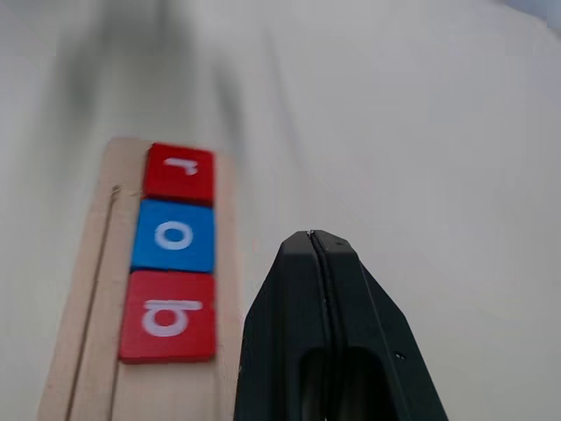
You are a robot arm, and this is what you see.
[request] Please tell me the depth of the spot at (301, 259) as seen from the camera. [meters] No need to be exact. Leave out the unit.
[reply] 0.08
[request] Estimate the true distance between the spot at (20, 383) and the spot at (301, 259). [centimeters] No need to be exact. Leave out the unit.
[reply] 10
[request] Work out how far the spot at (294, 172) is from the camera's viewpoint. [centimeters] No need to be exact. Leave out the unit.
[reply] 20
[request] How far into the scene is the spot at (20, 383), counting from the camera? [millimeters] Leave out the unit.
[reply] 108
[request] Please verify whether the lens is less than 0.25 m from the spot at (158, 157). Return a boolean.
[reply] true
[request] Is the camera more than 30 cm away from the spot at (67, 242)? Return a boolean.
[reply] false
